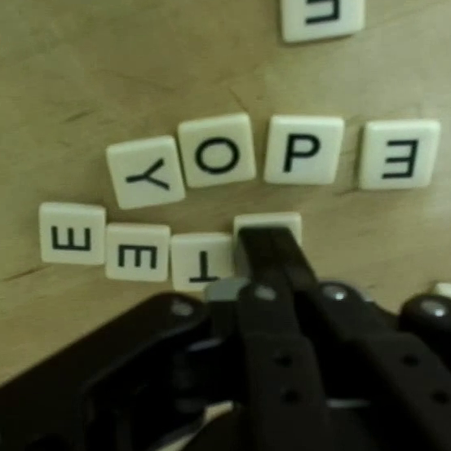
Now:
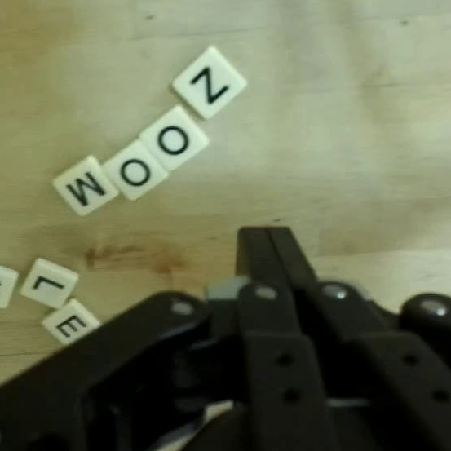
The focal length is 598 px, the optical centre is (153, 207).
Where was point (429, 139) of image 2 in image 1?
out of view
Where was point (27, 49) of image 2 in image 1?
out of view
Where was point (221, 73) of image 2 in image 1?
out of view
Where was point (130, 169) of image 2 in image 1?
out of view
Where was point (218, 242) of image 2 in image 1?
out of view
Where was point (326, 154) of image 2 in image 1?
out of view
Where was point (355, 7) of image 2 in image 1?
out of view
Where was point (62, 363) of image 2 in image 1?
on the gripper
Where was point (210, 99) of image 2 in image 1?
out of view
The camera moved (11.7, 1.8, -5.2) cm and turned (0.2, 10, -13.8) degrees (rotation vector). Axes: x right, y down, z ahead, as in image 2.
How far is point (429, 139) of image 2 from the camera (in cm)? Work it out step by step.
Match in image 1: out of view, so can't triangulate
Depth by eye ≈ 21.7 cm
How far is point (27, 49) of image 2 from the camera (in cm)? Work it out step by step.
Match in image 1: out of view, so can't triangulate
Depth by eye ≈ 20.2 cm
